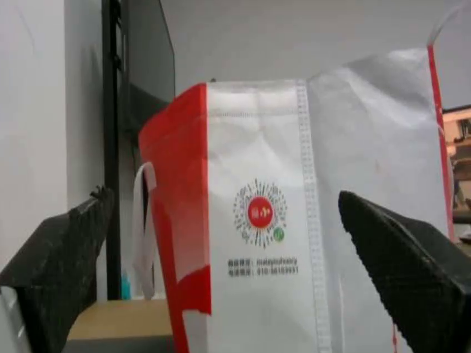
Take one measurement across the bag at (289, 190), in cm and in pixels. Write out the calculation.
True size ≈ 29.8 cm
Edge pixels: (135, 185), (451, 197)
Size in pixels = √((451 - 135)² + (197 - 185)²) = 316 px
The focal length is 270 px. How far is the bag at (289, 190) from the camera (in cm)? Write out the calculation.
Distance = focal length × true size / size in pixels = 270 × 29.8 / 316 = 25.5 cm
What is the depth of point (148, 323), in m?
0.636
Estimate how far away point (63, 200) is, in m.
0.842
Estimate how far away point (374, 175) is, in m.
0.223
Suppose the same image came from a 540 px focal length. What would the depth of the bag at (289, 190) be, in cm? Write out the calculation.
Distance = focal length × true size / size in pixels = 540 × 29.8 / 316 = 50.9 cm
